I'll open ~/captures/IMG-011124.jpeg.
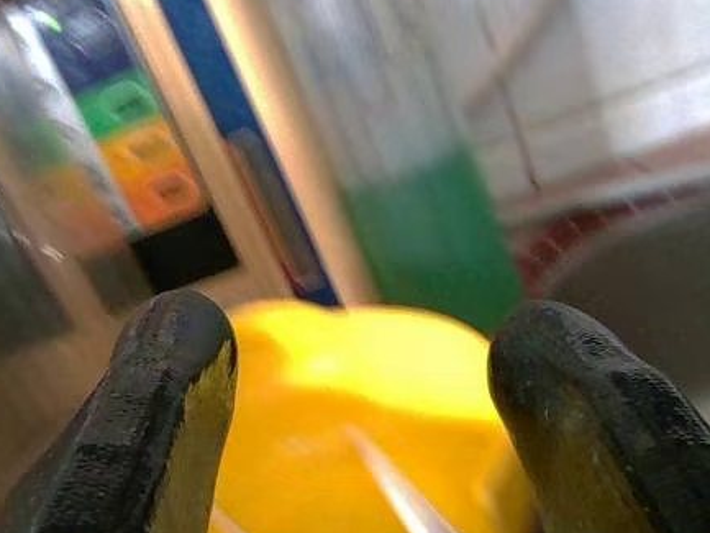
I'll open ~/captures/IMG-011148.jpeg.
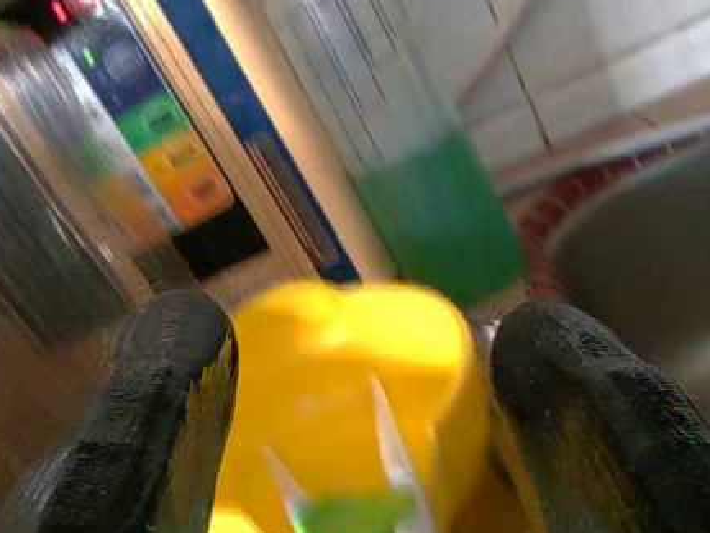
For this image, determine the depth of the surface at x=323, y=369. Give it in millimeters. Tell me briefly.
I'd say 263 millimetres.
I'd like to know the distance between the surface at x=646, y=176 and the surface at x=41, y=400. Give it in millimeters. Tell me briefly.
Approximately 359 millimetres.
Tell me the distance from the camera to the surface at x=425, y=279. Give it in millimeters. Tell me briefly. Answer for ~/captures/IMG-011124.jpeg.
About 287 millimetres.
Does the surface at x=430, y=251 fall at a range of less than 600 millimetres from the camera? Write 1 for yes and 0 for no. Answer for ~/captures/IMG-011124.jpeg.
1
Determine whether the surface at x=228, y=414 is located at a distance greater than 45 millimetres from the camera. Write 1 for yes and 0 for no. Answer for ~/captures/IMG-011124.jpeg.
1
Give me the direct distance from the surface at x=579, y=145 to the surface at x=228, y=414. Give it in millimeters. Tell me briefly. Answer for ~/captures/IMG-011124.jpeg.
Close to 410 millimetres.
